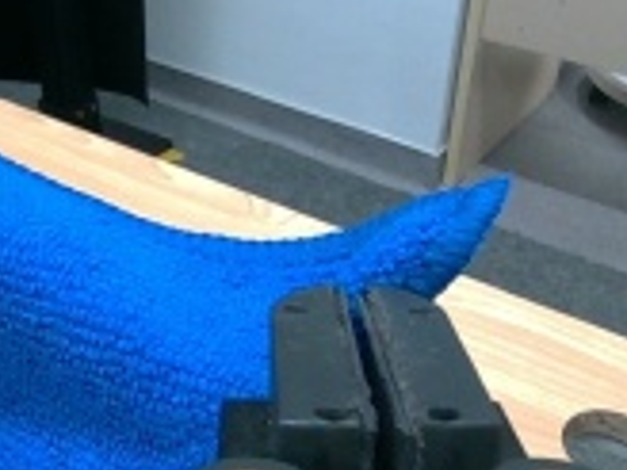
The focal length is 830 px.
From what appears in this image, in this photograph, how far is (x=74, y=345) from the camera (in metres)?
0.103

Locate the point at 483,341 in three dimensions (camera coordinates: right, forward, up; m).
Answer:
(0.093, 0.460, -0.060)

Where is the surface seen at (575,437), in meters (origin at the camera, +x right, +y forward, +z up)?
(0.128, 0.408, -0.100)

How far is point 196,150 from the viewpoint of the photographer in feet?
5.940

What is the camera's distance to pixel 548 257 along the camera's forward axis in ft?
5.012

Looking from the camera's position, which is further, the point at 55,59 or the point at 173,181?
the point at 55,59

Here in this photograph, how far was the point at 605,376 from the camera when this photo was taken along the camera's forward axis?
442 mm

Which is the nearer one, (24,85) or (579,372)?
(579,372)

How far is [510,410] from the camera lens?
1.374ft

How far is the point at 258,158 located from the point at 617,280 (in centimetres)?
76.2

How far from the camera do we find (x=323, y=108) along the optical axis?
182.8cm

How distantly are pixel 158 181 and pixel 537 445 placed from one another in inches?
12.49

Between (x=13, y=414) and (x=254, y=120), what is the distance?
1820mm

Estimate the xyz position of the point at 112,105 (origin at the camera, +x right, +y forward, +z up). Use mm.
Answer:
(-478, 1980, 305)

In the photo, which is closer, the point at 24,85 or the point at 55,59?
the point at 55,59

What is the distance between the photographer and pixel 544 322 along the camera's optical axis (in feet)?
1.563

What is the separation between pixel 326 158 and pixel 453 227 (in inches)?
67.35

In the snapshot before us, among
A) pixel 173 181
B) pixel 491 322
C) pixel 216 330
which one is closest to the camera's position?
pixel 216 330

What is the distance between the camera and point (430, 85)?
1.651 meters

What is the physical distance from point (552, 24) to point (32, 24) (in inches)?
40.16

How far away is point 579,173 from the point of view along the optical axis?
1.781m

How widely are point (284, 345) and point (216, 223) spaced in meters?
0.464

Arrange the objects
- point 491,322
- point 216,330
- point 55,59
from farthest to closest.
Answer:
point 55,59 → point 491,322 → point 216,330
